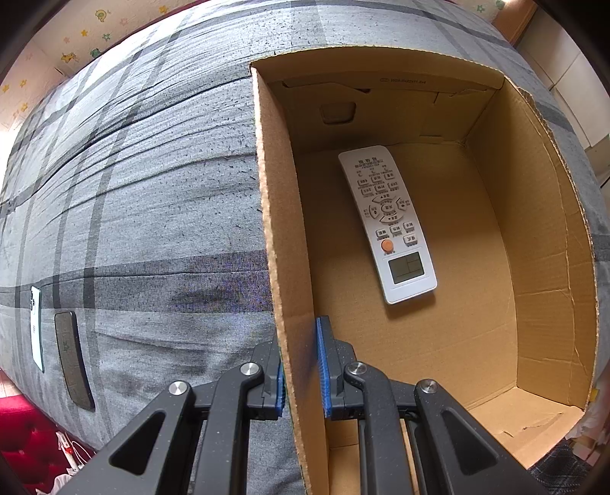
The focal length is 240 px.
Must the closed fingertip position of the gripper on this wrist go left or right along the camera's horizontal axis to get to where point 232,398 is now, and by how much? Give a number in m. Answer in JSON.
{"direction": "left", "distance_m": 0.021}

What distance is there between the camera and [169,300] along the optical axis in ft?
0.657

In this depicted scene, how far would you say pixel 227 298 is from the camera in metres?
0.196

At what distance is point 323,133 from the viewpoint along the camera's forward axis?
0.608 ft

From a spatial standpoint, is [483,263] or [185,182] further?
[185,182]

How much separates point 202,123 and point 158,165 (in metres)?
0.076

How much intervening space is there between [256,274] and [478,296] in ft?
0.678

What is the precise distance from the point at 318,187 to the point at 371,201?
2.01 inches

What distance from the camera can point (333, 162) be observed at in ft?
0.670

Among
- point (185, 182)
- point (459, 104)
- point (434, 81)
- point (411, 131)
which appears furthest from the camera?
point (185, 182)

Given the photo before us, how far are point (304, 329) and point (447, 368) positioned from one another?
0.160 metres

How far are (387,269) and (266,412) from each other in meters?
0.138

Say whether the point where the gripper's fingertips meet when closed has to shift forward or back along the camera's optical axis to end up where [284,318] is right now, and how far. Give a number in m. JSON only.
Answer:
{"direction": "back", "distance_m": 0.048}

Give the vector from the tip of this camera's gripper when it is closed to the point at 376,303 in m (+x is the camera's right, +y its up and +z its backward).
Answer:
(0.061, 0.002, -0.051)

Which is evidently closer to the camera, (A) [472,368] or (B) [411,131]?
(A) [472,368]

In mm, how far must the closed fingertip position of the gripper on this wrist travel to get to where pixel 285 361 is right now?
53

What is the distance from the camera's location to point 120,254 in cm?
21.7

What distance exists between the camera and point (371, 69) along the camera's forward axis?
118mm

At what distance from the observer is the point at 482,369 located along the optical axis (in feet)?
0.523

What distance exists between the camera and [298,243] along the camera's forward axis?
0.114m

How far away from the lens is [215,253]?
0.204m

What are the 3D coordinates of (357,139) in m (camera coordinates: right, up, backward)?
(0.053, 0.116, -0.196)

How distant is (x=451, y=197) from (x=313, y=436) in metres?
0.226

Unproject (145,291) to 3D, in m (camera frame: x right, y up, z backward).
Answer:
(-0.163, -0.031, -0.206)

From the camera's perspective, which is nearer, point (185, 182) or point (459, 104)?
point (459, 104)

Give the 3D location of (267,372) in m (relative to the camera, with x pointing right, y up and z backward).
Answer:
(-0.012, -0.040, -0.078)

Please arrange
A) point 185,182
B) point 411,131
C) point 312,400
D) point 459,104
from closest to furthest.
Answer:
point 312,400, point 459,104, point 411,131, point 185,182
